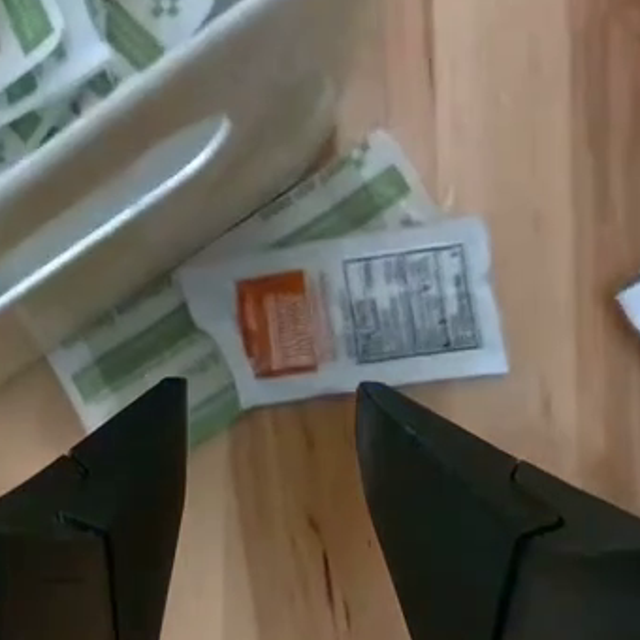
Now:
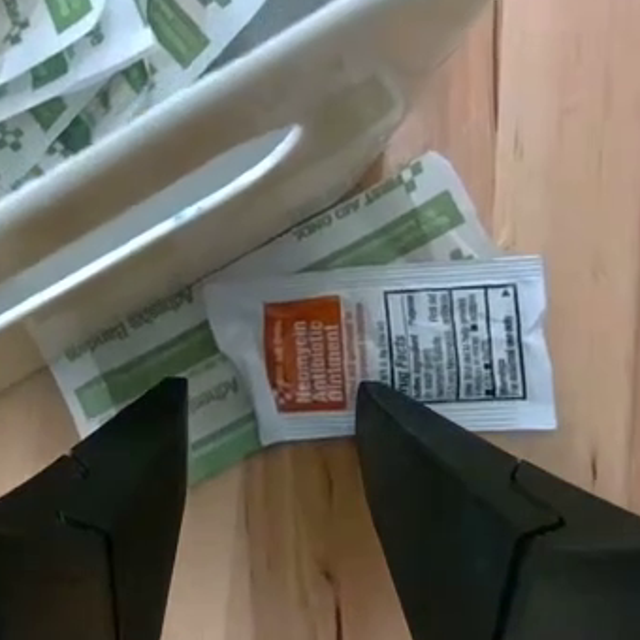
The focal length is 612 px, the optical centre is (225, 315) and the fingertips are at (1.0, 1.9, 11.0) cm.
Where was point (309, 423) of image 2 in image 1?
[285, 387]
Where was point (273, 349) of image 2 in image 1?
[247, 322]
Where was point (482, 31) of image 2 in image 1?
[414, 11]
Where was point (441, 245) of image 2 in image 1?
[392, 215]
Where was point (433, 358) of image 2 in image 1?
[391, 318]
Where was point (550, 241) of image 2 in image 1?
[491, 202]
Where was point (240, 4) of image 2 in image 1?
[188, 12]
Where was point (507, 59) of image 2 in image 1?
[440, 35]
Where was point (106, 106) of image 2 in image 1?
[76, 115]
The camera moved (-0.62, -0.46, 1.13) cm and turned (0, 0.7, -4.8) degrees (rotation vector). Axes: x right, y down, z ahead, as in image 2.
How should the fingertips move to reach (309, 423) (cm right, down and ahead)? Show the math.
Same point in image 1: (285, 387)
Lens distortion: small
Without the rotation = (285, 387) rotated by (0, -0.7, 4.8) degrees = (271, 391)
Disparity in x = 271 - 309 = -38 px
Pixels from centre = 271 - 225 = 46 px
Depth = (focal length * move right - pixels from centre * move ahead) / disparity = (612 * (-0.62) - 46 * 1.13) / (-38) = (-379.44 - 51.98) / (-38) = -431.42 / (-38) = 11.4 cm
Right of the camera = (x - centre x) * depth / focal length = (309 - 225) * 11.4 / 612 = 1.6 cm
Down from the camera = (y - centre y) * depth / focal length = (423 - 315) * 11.4 / 612 = 2.0 cm
Offset = (right, down, depth) - fingertips = (1.6, 2.0, 11.4) - (1.0, 1.9, 11.0) = (0.6, 0.1, 0.4) cm
Would closing now pinch that exact spot? yes
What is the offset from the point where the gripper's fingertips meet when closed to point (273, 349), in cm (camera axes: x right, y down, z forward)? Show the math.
Same point in image 1: (247, 322)
Lens distortion: small
Without the rotation = (247, 322) rotated by (0, -0.7, 4.8) degrees = (239, 324)
Disparity in x = 239 - 273 = -34 px
Pixels from centre = 239 - 225 = 14 px
Depth = (focal length * move right - pixels from centre * move ahead) / disparity = (612 * (-0.62) - 14 * 1.13) / (-34) = (-379.44 - 15.82) / (-34) = -395.26 / (-34) = 11.6 cm
Right of the camera = (x - centre x) * depth / focal length = (273 - 225) * 11.6 / 612 = 0.9 cm
Down from the camera = (y - centre y) * depth / focal length = (349 - 315) * 11.6 / 612 = 0.6 cm
Offset = (right, down, depth) - fingertips = (0.9, 0.6, 11.6) - (1.0, 1.9, 11.0) = (-0.1, -1.3, 0.6) cm
Would closing now pinch that exact spot? maybe
